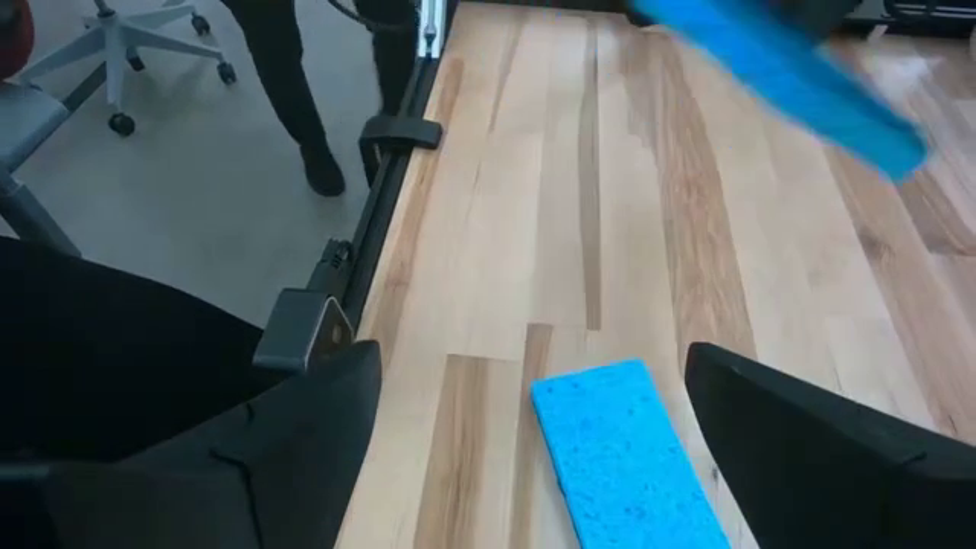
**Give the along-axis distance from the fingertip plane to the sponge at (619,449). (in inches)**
Looks like 4.2 in.

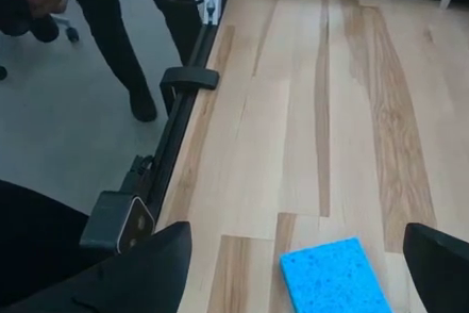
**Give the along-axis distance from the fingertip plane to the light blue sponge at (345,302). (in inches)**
Looks like 4.1 in.

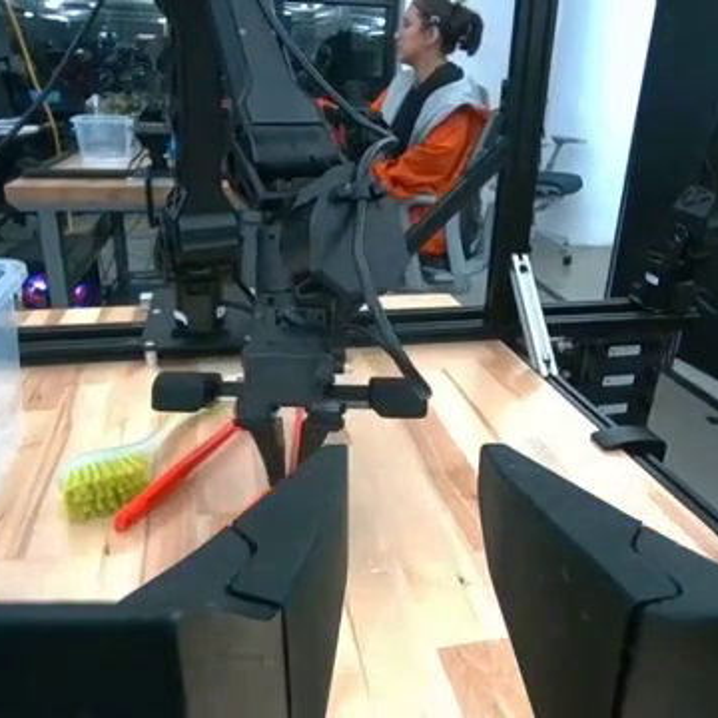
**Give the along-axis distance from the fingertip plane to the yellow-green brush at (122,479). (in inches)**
Looks like 12.3 in.

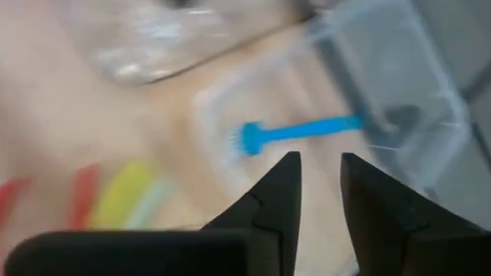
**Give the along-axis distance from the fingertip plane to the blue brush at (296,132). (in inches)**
Looks like 11.0 in.

